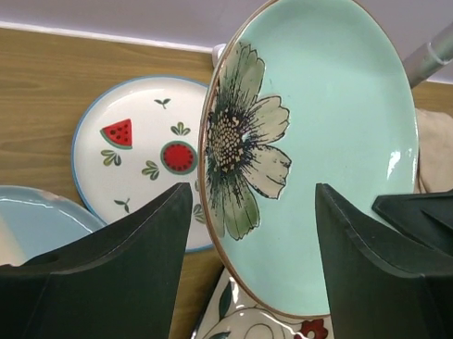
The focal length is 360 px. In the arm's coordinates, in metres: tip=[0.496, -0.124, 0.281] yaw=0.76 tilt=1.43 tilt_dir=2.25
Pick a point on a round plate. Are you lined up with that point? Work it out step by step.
Round plate: at (308, 103)
Spot straight below the gripper: (225, 214)
Offset right in the picture ≈ 0.048 m
Offset up in the picture ≈ 0.078 m
Picture right, in the arm's axes = (cos(yaw), sin(yaw)) = (cos(0.76), sin(0.76)) = (0.725, 0.689)
Picture up, in the arm's axes = (-sin(yaw), cos(yaw)) = (-0.689, 0.725)
Move = offset right · picture right + offset up · picture up = 0.048 · (0.725, 0.689) + 0.078 · (-0.689, 0.725) = (-0.019, 0.090) m
Target = tip + move = (0.496, -0.124) + (-0.019, 0.090) = (0.477, -0.034) m
Length of the move = √((-0.019)² + 0.090²) = 0.092 m
Lined up (within 0.02 m)? 0.092 ≥ 0.02, so no
